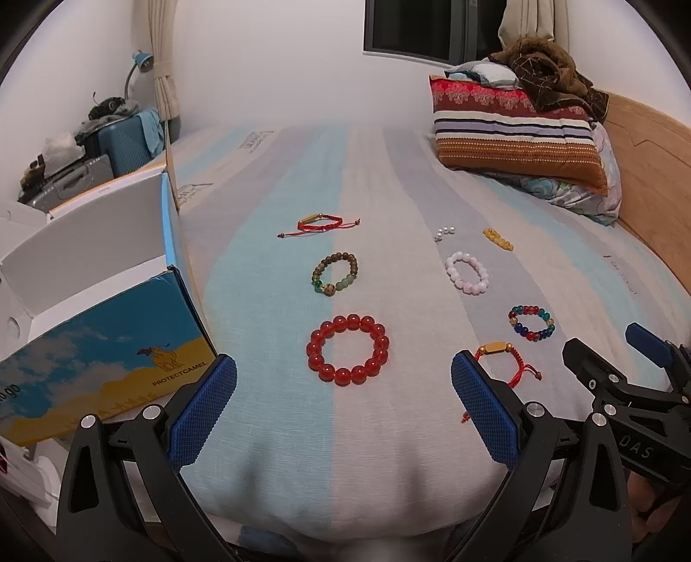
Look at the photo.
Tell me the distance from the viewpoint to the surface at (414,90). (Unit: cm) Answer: around 99.1 centimetres
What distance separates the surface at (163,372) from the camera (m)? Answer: around 0.166 metres
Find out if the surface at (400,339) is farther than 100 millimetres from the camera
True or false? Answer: true
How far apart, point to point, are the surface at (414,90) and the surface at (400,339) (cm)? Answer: around 126.6 centimetres
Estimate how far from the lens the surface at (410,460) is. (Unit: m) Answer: around 0.158 metres
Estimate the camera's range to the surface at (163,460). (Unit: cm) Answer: around 4.4 centimetres
